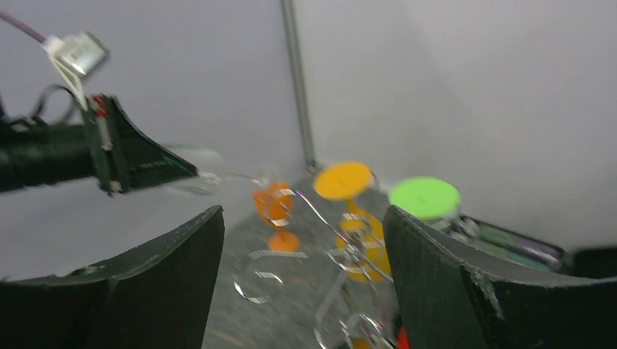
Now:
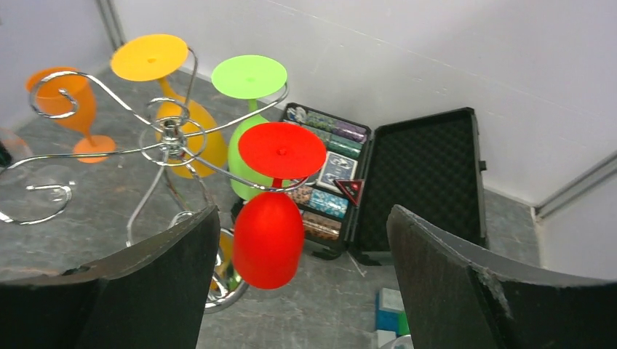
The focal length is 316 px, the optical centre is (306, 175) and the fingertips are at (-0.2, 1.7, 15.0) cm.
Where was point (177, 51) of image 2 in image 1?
[362, 176]
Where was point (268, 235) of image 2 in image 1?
out of view
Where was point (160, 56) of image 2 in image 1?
[349, 179]
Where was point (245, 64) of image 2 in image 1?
[419, 187]
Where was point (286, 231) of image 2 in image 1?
out of view
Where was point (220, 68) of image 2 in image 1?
[397, 188]
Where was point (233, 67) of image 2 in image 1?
[409, 189]
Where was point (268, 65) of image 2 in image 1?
[439, 188]
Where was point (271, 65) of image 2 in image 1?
[442, 187]
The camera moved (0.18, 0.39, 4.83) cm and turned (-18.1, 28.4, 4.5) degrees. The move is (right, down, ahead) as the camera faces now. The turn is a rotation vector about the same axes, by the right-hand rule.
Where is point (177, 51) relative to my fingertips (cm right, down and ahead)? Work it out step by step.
Match in image 1: (362, 176)
Lens distortion: small, but the point shifts too little to triangulate reliably
Depth: about 32.0 cm
Right of the camera: about -13.3 cm
Down from the camera: about -12.7 cm
Offset = (right, down, depth) - fingertips = (-13.3, -12.7, 32.0) - (-0.2, 1.7, 15.0) = (-13.1, -14.4, 17.0) cm
Would closing now pinch that exact spot? no
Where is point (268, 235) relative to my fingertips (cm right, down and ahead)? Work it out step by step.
Match in image 1: out of view, so can't triangulate
Depth: about 30.4 cm
Right of the camera = (x - centre x) * depth / focal length = (268 - 306) * 30.4 / 316 = -3.7 cm
Down from the camera = (y - centre y) * depth / focal length = (235 - 175) * 30.4 / 316 = 5.8 cm
Offset = (right, down, depth) - fingertips = (-3.7, 5.8, 30.4) - (-0.2, 1.7, 15.0) = (-3.5, 4.1, 15.4) cm
Would closing now pinch that exact spot? no
